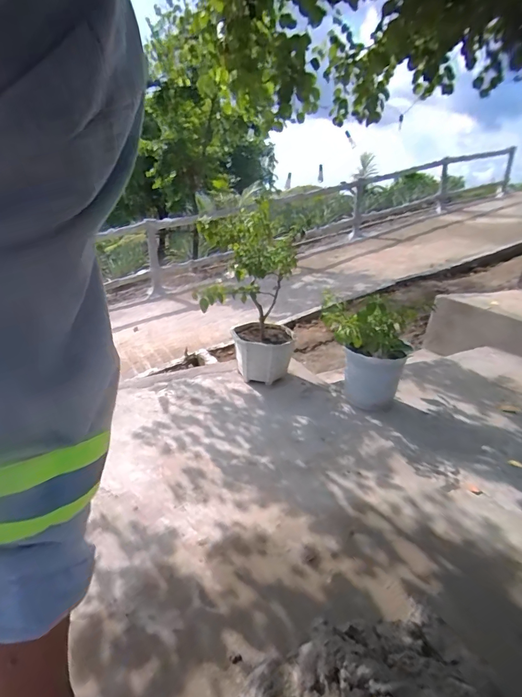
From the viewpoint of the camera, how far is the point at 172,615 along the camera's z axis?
84.6 cm

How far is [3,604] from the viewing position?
0.23 metres

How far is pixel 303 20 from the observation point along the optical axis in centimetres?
178.3

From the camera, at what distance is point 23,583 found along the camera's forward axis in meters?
0.23

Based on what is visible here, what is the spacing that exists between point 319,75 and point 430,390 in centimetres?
183.3

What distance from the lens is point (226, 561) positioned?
977 millimetres

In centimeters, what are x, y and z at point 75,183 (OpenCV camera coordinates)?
(-7.9, -7.0, 16.4)

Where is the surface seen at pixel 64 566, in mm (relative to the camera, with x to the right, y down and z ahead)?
(-127, 141, 250)

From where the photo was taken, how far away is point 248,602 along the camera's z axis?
882 mm

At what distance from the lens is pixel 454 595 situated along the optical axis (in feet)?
3.04

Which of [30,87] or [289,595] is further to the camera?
[289,595]

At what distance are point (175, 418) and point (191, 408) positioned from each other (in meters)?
0.10

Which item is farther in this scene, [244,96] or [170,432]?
[244,96]

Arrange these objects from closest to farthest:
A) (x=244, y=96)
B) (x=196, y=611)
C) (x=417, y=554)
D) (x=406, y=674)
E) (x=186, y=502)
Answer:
(x=406, y=674) < (x=196, y=611) < (x=417, y=554) < (x=186, y=502) < (x=244, y=96)

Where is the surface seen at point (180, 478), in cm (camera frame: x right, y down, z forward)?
(-25.4, 41.1, 122.1)

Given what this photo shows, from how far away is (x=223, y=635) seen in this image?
809 mm

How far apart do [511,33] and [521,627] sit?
215.0 centimetres

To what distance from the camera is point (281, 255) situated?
5.520ft

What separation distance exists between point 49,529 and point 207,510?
3.080ft

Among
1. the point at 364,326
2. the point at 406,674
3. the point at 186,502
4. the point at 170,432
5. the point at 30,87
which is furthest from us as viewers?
the point at 364,326

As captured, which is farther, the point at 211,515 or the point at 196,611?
the point at 211,515

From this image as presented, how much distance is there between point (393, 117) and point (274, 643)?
8.537ft

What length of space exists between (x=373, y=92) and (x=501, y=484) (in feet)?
6.80
